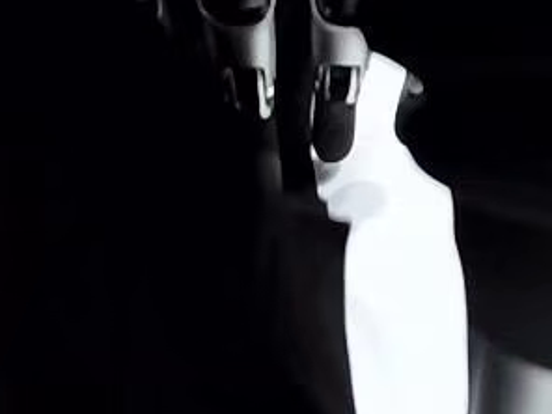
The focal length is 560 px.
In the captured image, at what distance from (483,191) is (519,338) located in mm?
16

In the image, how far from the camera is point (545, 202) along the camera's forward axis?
0.048m

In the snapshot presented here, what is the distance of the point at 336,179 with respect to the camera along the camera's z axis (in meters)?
0.137

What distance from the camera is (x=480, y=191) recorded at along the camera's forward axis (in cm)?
5.2

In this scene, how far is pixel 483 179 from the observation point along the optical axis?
5.1 centimetres

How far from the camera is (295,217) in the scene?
111 mm

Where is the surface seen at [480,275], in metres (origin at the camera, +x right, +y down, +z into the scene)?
(0.021, 0.007, 0.056)

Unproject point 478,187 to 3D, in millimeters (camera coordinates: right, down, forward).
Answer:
(19, -2, 52)

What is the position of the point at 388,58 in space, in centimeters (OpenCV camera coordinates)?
(1.1, -1.5, 5.6)

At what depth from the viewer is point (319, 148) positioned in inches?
5.31

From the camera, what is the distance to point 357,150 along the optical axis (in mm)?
146

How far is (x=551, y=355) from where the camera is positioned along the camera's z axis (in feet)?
0.179

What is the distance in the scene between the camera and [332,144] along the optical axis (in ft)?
0.439
